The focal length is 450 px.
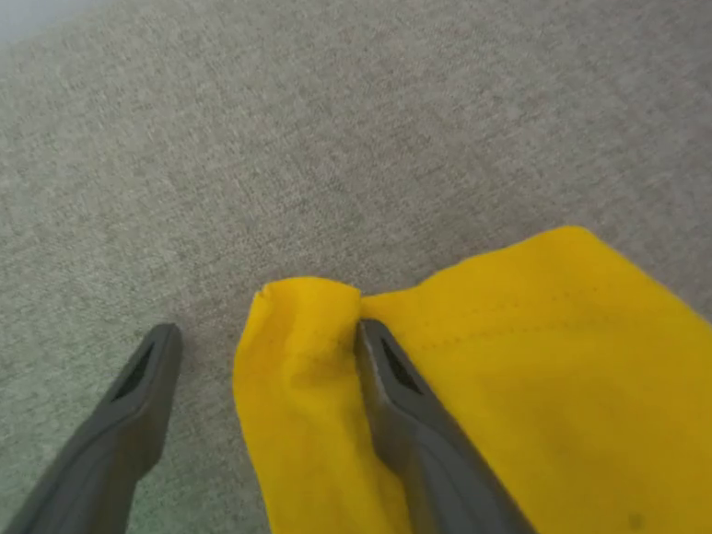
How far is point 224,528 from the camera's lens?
0.304 feet

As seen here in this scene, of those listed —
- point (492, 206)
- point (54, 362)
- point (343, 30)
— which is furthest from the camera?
point (343, 30)

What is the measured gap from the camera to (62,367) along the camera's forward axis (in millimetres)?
102

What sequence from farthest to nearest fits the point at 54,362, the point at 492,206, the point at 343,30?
the point at 343,30 → the point at 492,206 → the point at 54,362

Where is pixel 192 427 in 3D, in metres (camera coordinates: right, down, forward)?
(-0.037, 0.037, 0.100)

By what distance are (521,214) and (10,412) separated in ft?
0.44

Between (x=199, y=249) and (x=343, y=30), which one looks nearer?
(x=199, y=249)

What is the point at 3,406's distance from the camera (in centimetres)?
9.7

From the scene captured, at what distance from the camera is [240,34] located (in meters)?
0.14

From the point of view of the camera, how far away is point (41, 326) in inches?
4.13

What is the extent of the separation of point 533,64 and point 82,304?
0.475ft

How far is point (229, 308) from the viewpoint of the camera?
0.359 feet

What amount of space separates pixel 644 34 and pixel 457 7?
0.187ft

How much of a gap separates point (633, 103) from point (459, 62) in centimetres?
5.0

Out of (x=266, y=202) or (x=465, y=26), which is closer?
(x=266, y=202)

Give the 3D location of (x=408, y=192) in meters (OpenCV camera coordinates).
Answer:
(0.014, -0.020, 0.125)

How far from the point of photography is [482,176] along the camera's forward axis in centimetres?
12.8

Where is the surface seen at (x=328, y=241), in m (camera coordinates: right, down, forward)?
(-0.007, -0.007, 0.118)

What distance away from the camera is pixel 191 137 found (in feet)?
0.42

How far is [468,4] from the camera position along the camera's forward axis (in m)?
0.15

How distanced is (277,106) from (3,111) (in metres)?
0.09

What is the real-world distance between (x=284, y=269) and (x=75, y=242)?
58 mm
